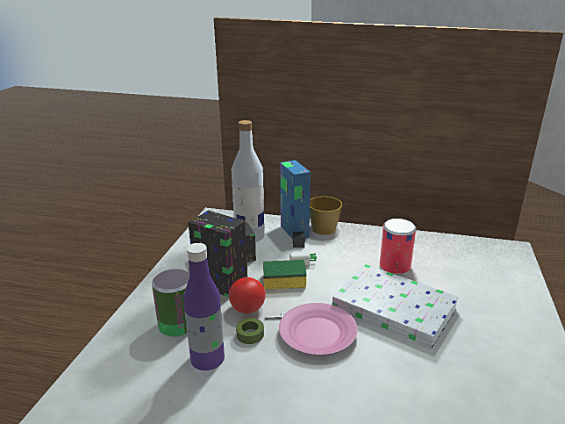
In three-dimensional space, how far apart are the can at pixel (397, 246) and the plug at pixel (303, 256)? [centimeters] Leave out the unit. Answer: 21.6
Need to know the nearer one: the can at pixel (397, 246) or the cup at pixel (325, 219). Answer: can
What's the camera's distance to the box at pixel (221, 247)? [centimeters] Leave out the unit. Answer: 101.1
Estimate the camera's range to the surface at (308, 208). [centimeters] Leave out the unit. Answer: 124.6
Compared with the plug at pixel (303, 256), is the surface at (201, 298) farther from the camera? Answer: no
